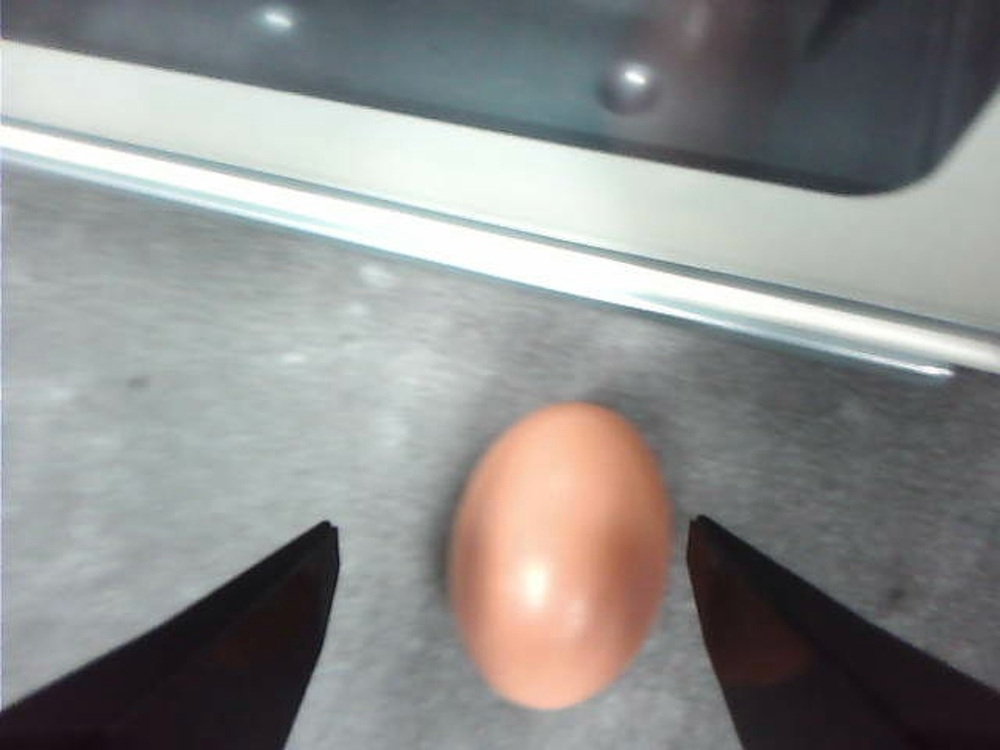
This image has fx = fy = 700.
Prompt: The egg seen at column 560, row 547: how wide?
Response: Probably around 4.5cm.

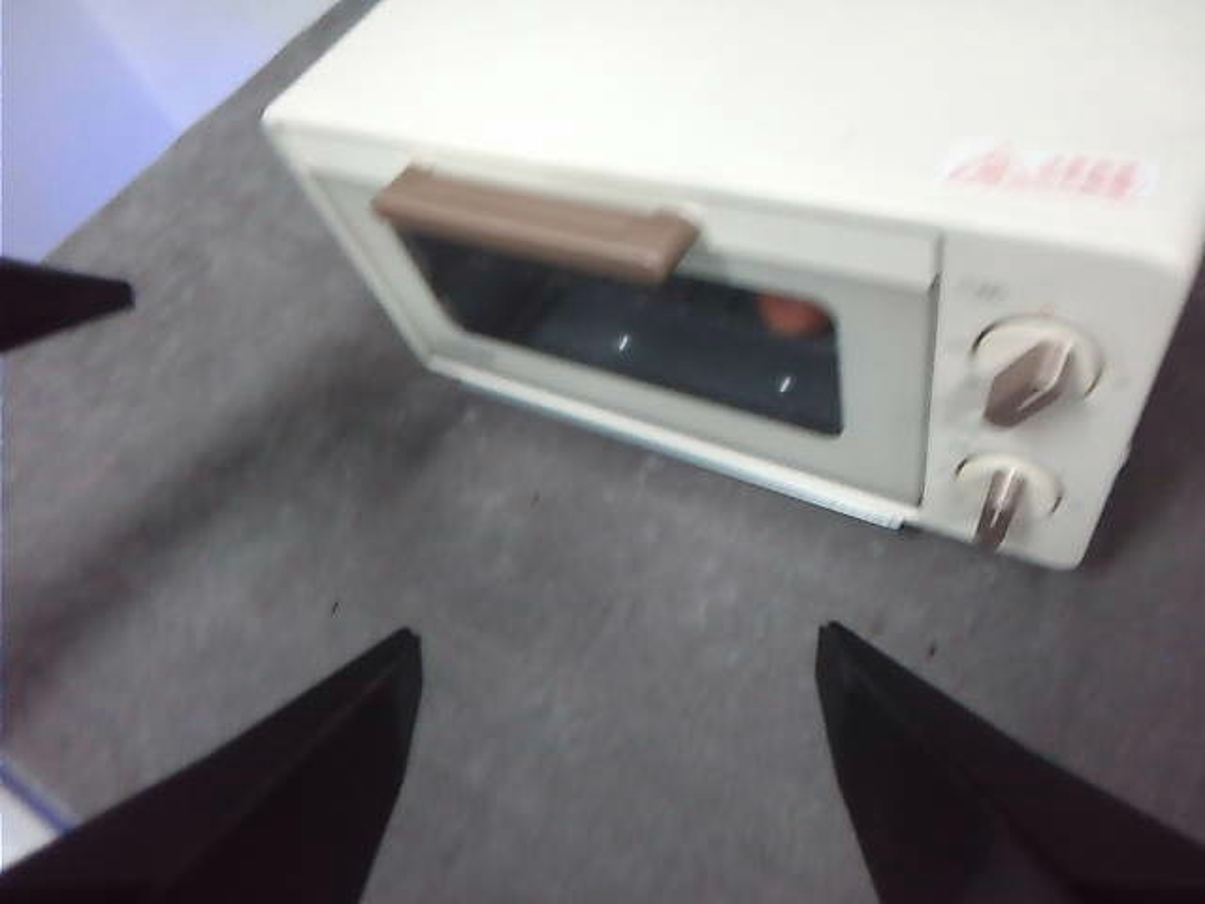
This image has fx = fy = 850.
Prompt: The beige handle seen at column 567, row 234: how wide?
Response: Probably around 2.3cm.

